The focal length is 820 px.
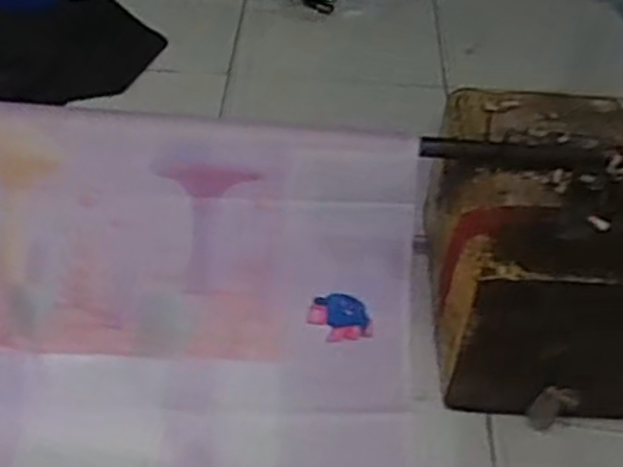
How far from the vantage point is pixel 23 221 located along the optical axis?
3.256 ft

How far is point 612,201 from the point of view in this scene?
0.933m

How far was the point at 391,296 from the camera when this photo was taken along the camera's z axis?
40.63 inches

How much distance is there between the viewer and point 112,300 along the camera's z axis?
3.284 feet

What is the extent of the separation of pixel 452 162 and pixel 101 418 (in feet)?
1.698

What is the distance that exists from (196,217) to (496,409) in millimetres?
436

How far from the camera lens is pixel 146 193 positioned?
39.29 inches

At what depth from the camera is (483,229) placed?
0.920 meters

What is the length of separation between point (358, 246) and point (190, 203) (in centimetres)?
21.5

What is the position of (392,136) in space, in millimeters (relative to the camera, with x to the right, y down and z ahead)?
(101, -120, 1023)

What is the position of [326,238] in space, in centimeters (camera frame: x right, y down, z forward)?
(1.8, 0.6, 101.8)

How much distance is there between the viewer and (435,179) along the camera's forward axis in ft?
3.368

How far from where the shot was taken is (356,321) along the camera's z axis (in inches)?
40.37

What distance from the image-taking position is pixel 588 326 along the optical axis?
0.885m

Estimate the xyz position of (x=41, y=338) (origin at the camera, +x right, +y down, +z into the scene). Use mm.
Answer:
(-323, 126, 980)

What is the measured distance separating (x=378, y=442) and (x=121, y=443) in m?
0.293

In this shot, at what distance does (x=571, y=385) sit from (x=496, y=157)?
283 millimetres

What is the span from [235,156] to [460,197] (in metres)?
0.273
